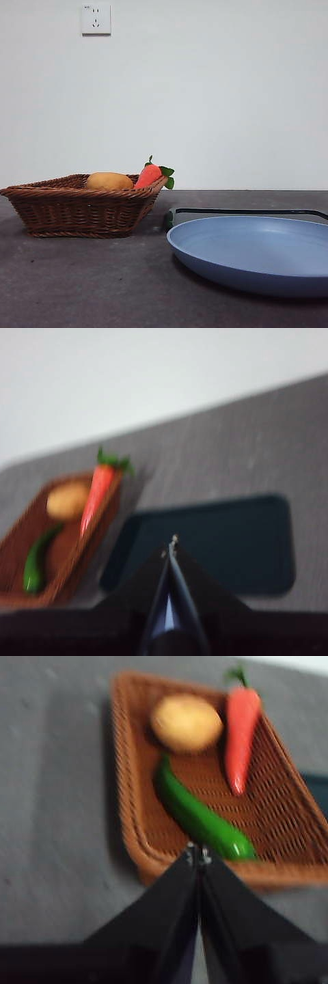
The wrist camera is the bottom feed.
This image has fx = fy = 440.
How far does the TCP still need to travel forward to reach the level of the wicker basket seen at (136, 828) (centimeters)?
17.4 centimeters
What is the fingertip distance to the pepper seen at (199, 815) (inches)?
10.4 inches
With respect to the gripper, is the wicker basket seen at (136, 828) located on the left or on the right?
Left
